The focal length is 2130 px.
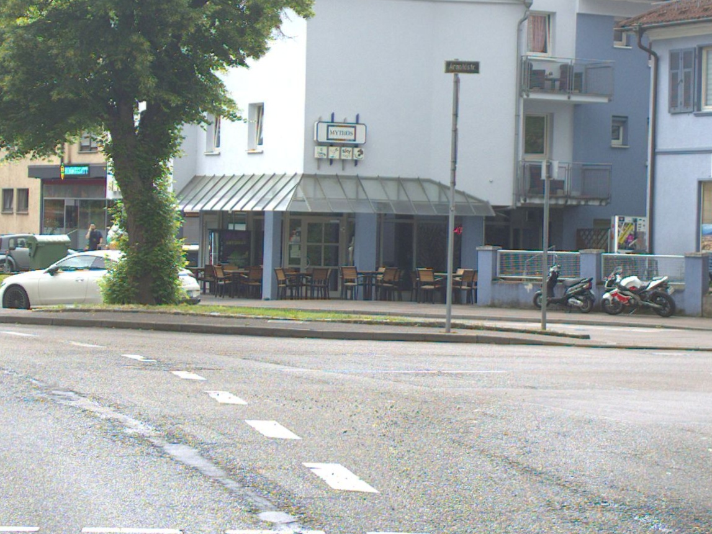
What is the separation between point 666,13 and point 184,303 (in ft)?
88.9

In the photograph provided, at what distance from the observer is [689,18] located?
5376 centimetres

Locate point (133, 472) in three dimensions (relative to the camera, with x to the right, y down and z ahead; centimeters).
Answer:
(-138, 126, 1312)

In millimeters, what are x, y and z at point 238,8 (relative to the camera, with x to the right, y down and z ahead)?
(-2058, -4500, 37173)

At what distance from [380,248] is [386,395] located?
3705 centimetres

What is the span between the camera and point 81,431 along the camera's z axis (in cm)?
1562

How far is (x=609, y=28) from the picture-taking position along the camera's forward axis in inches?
2399

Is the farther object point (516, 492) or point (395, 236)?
point (395, 236)

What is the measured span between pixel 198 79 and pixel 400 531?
28.6 metres

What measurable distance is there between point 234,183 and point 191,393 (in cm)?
4110

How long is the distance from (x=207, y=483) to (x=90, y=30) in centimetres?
2579

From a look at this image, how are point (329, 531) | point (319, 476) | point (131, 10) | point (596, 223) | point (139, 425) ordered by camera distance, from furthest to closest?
point (596, 223) → point (131, 10) → point (139, 425) → point (319, 476) → point (329, 531)

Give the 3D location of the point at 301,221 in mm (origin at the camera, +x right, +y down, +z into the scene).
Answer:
(-1574, -1308, 61503)

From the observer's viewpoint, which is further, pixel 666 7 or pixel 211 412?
pixel 666 7

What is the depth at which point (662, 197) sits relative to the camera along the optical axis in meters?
62.0

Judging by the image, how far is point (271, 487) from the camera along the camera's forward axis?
1236 cm

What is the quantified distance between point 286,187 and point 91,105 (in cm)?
1958

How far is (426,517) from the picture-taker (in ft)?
37.3

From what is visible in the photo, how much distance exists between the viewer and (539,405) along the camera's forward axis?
65.4 feet

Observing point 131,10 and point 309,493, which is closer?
point 309,493

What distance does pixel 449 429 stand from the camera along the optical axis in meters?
16.8

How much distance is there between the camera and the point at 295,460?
46.0ft

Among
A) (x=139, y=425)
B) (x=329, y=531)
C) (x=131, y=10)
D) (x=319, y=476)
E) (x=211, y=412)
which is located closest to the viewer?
(x=329, y=531)
